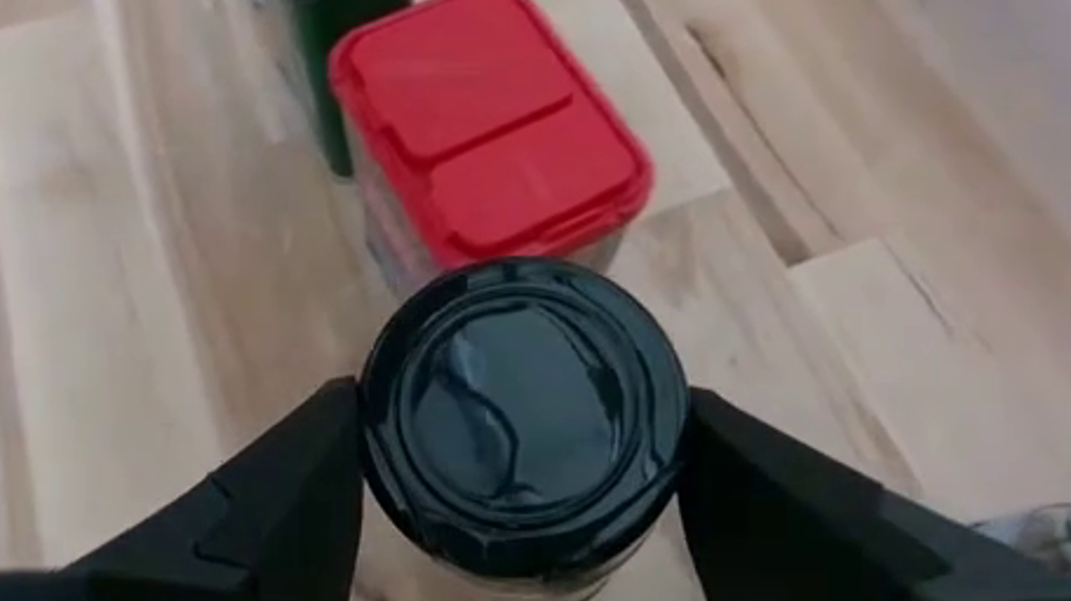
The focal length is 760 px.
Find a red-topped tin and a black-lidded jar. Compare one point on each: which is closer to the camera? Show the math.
Red-topped tin: pixel (508, 170), depth ≈ 14.6 cm
Black-lidded jar: pixel (524, 388), depth ≈ 9.8 cm
Depths: 9.8 < 14.6
Closer: black-lidded jar
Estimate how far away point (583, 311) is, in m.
0.10
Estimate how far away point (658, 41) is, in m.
0.26
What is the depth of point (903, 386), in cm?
21.3
